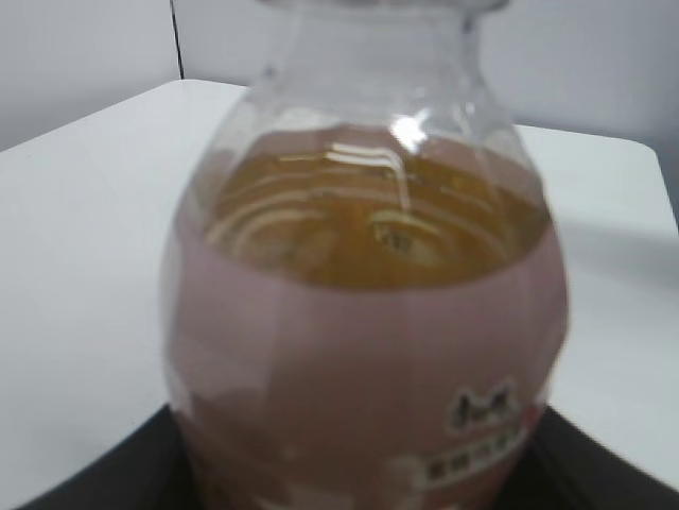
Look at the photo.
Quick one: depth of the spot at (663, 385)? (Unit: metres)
The spot at (663, 385) sits about 0.232m away.
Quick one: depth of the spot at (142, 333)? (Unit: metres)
The spot at (142, 333) sits about 0.254m away.
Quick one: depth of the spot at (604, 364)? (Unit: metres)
The spot at (604, 364) sits about 0.242m away.
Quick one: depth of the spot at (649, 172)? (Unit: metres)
The spot at (649, 172) sits about 0.413m away.
